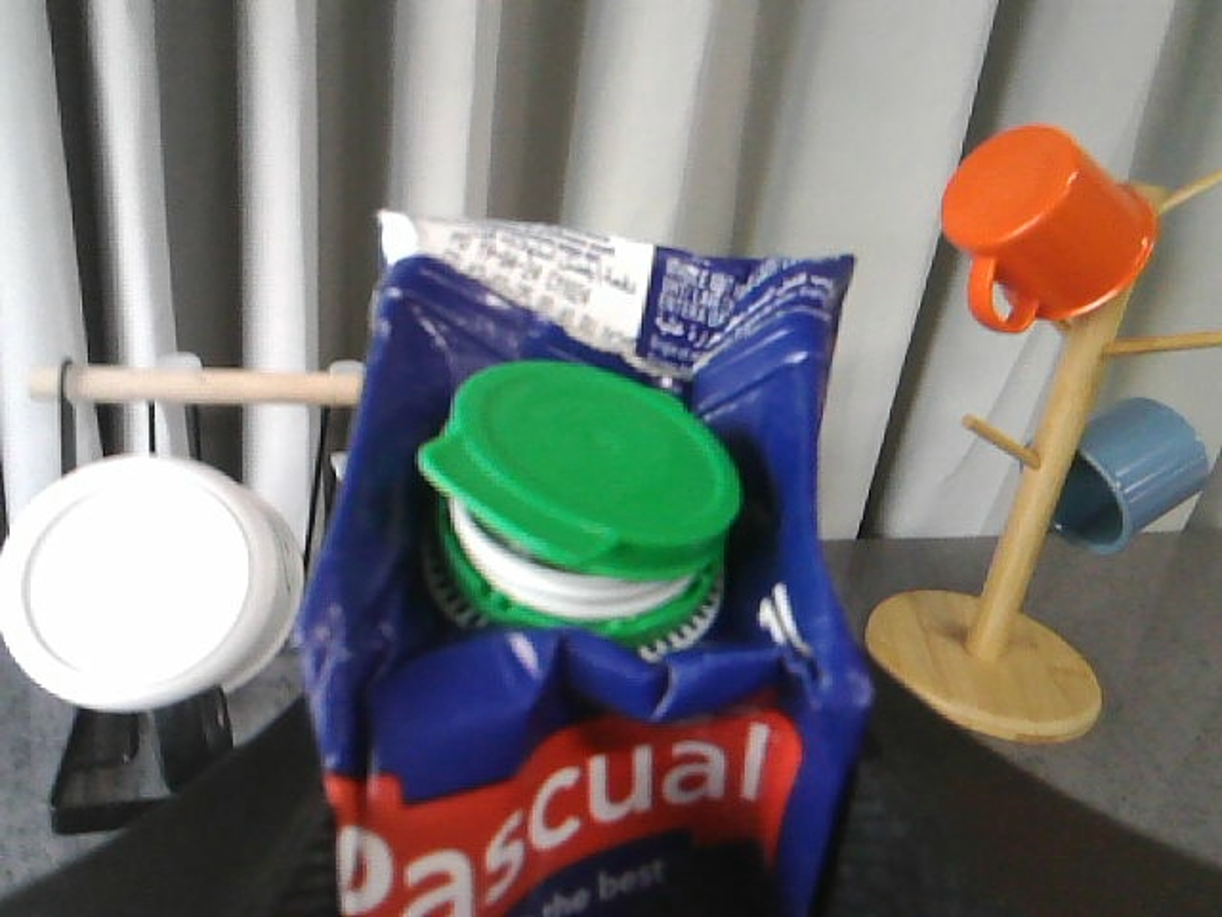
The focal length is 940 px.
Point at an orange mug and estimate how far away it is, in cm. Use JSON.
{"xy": [1054, 234], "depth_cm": 41.1}
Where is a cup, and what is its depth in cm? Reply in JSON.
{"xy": [1138, 463], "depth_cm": 50.3}
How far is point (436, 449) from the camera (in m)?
0.087
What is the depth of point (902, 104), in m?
0.551
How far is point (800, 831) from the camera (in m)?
0.087
